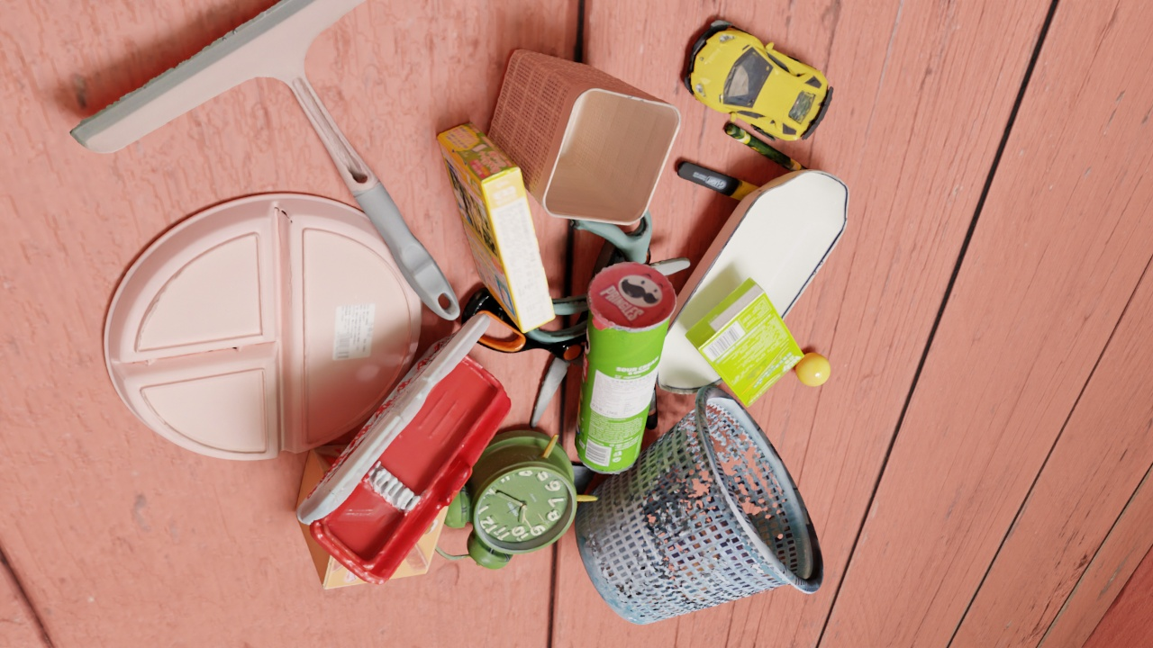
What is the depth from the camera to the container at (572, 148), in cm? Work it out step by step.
Opposite edges: (493, 114), (661, 174)
Real size across the line of sight ~ 12.8 cm
Size in the image = sqrt((661 - 493)**2 + (174 - 114)**2) = 178 px
Focal length ~ 830 px
Depth = focal length * real size / size in the image = 830 * 12.8 / 178 = 59.7 cm
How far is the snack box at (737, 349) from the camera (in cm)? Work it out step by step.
Opposite edges: (718, 303), (781, 378)
Real size across the line of sight ~ 9.9 cm
Size in the image = sqrt((781 - 718)**2 + (378 - 303)**2) = 98 px
Depth = focal length * real size / size in the image = 830 * 9.9 / 98 = 83.8 cm
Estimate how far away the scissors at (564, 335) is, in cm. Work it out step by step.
Opposite edges: (647, 223), (529, 426)
Real size across the line of sight ~ 21.7 cm
Size in the image = sqrt((647 - 529)**2 + (426 - 223)**2) = 235 px
Depth = focal length * real size / size in the image = 830 * 21.7 / 235 = 76.6 cm
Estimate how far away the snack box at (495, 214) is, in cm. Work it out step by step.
Opposite edges: (468, 122), (530, 331)
Real size across the line of sight ~ 16.3 cm
Size in the image = sqrt((530 - 468)**2 + (331 - 122)**2) = 218 px
Depth = focal length * real size / size in the image = 830 * 16.3 / 218 = 62.1 cm
